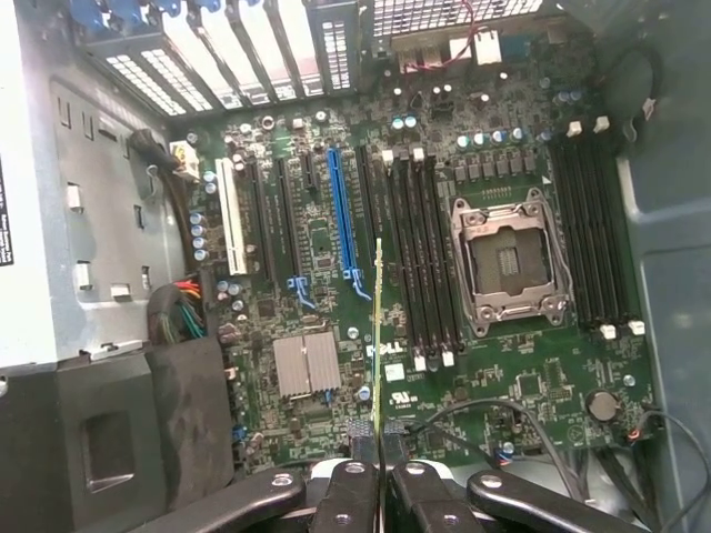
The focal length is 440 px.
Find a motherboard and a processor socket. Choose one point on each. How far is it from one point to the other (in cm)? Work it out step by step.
Motherboard: pixel (478, 167), depth: about 32.5 cm
Processor socket: pixel (514, 274), depth: about 32.1 cm
Offset across the image: about 8.4 cm
Depth offset = 32.5 - 32.1 = 0.4 cm
Total distance = sqrt(offset across the image^2 + depth offset^2) = sqrt(8.4^2 + 0.4^2) = 8.4 cm
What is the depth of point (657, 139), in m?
0.283
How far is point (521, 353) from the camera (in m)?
0.321
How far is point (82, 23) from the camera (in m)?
0.222
